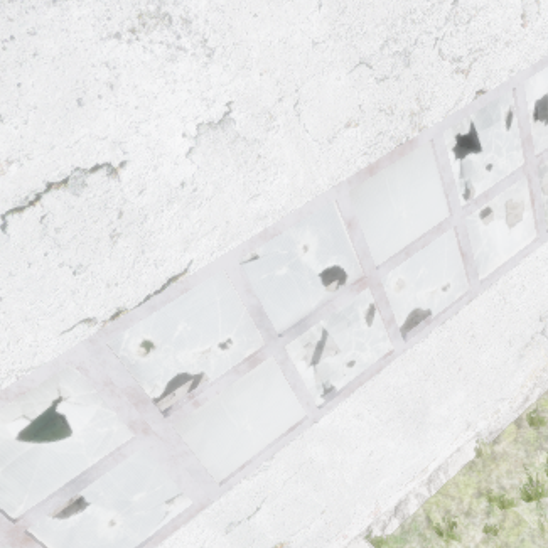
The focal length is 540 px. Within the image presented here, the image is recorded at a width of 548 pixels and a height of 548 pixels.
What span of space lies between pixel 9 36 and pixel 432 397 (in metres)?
6.06

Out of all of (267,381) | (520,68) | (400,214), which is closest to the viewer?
(520,68)

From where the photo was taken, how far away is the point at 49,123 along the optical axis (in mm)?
4096

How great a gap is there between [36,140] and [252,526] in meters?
4.78

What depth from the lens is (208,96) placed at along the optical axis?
445 centimetres

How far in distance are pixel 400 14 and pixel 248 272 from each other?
1032cm

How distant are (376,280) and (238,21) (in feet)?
10.1

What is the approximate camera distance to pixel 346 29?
4701 mm

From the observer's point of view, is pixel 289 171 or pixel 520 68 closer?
pixel 289 171

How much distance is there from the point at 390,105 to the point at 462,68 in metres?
0.99

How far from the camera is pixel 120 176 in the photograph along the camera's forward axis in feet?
14.5

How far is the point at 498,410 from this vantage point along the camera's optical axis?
7934 millimetres

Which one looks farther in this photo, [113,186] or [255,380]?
[255,380]

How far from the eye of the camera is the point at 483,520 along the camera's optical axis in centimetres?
735

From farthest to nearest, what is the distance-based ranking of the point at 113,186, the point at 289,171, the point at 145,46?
the point at 289,171 → the point at 113,186 → the point at 145,46

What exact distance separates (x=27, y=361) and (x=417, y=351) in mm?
4234

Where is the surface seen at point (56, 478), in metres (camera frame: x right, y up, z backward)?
(-3.94, -3.76, -11.14)

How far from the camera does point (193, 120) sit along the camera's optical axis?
14.7 ft

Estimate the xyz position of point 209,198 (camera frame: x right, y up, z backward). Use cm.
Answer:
(-52, 68, -480)

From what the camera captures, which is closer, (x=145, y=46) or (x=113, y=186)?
(x=145, y=46)

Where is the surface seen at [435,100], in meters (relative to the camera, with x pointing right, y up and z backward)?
(1.72, 1.84, -5.38)

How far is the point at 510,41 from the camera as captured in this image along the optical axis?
549 centimetres

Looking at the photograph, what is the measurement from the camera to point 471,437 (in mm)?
7865
